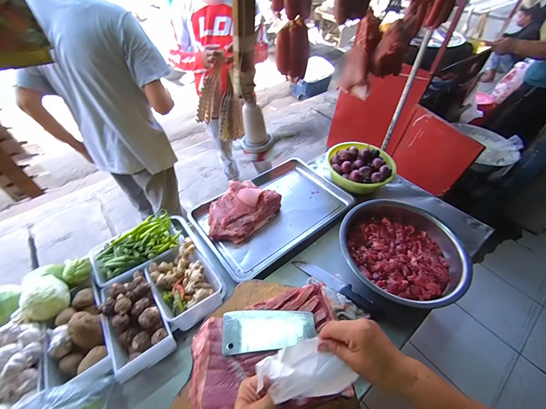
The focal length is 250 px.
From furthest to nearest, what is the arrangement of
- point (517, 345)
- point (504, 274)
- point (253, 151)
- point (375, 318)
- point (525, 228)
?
point (525, 228) > point (504, 274) > point (517, 345) > point (375, 318) > point (253, 151)

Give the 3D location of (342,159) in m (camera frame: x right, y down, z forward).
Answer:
(0.307, -0.200, 1.093)

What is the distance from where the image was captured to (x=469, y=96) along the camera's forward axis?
1.983m

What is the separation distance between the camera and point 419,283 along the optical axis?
743 mm

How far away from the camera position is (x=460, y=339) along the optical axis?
53.08 inches

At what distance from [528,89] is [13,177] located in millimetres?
2664

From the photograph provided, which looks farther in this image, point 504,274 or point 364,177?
point 504,274

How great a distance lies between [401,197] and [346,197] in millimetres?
302

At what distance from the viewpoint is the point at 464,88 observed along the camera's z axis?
6.122 feet

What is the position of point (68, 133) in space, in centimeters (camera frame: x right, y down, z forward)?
(-92.0, -31.7, 110.3)

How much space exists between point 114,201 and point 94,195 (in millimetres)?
257

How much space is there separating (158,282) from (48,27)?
3.058 feet

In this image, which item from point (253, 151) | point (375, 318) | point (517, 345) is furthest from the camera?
point (517, 345)

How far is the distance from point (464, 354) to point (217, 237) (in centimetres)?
145.7

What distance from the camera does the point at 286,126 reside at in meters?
2.770

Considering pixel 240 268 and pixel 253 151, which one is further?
pixel 240 268

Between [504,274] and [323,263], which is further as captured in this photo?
[504,274]

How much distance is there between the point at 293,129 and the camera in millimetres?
2831

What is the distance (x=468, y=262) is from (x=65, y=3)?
150.1 centimetres

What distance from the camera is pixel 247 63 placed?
0.490 metres

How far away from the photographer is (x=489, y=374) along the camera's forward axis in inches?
49.27

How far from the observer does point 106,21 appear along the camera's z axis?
0.818 metres

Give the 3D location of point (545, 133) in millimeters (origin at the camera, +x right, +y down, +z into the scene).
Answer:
(1510, -393, 1360)
